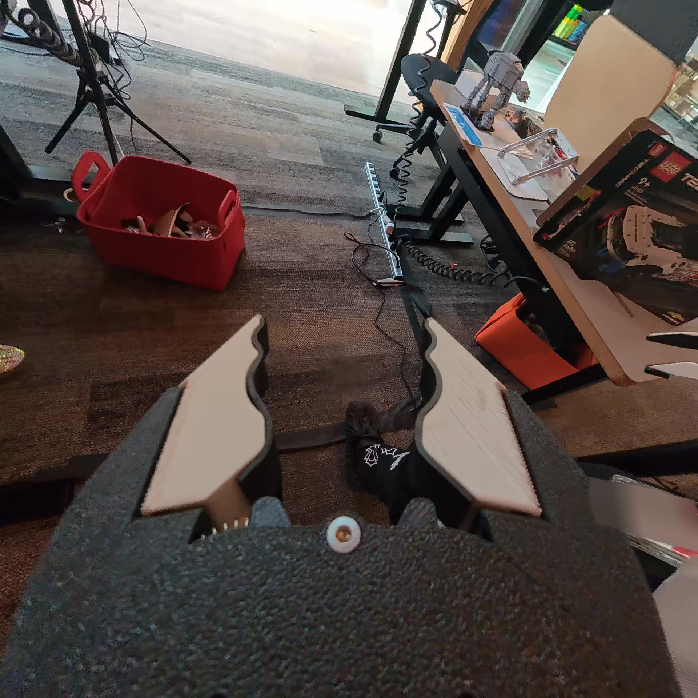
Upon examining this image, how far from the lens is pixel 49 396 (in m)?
0.852

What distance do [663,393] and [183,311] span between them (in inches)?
99.76

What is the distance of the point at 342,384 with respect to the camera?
1148 mm

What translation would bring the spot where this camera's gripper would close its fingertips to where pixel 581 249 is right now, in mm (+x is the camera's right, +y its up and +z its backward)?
(572, 230, -568)

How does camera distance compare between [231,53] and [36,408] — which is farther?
[231,53]

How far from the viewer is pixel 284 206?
4.942ft

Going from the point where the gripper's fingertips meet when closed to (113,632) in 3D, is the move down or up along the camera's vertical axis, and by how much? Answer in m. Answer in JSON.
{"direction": "down", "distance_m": 0.054}

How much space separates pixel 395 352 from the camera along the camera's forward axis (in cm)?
129.4

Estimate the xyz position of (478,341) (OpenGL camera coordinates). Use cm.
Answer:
(63.6, 3.8, -143.4)

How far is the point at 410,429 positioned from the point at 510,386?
23.47 inches

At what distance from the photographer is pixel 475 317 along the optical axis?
154.8 centimetres

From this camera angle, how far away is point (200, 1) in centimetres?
222.4

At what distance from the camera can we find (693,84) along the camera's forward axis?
3.396 m

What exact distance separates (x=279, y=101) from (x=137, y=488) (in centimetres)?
253.9

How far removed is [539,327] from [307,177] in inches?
56.99

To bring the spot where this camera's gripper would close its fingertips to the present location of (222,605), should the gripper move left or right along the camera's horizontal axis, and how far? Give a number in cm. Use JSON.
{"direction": "left", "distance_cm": 1.9}

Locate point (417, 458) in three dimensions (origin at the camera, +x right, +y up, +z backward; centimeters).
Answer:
(1.7, -2.8, -7.4)

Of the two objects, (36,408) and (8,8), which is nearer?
(8,8)

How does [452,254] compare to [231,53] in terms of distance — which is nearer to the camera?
[452,254]

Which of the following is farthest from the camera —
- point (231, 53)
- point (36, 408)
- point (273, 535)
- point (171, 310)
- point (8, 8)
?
point (231, 53)

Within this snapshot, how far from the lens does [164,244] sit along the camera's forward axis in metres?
0.938

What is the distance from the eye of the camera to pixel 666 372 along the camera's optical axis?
0.863 feet

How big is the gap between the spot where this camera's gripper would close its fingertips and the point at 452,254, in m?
1.780

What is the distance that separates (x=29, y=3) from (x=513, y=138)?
228.4cm

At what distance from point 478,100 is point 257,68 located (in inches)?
73.14

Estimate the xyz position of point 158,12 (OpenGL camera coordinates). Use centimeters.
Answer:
(-128.1, 226.5, -197.2)

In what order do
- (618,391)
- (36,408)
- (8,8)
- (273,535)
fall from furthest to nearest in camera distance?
(618,391), (36,408), (8,8), (273,535)
